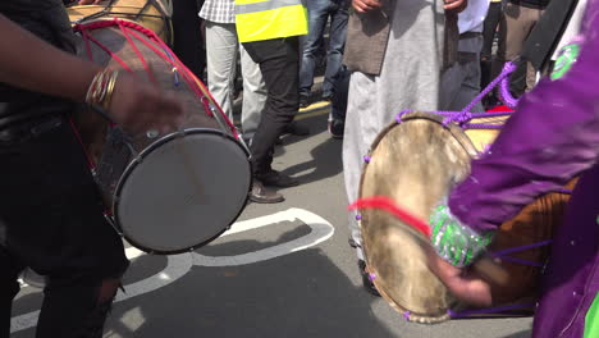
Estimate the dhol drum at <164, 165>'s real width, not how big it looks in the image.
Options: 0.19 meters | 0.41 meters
0.41 meters
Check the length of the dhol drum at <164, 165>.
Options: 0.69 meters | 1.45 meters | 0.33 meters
0.69 meters
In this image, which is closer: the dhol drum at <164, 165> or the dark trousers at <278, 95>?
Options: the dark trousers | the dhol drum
the dhol drum
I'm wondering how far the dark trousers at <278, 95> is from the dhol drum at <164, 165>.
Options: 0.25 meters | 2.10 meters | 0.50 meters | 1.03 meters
2.10 meters
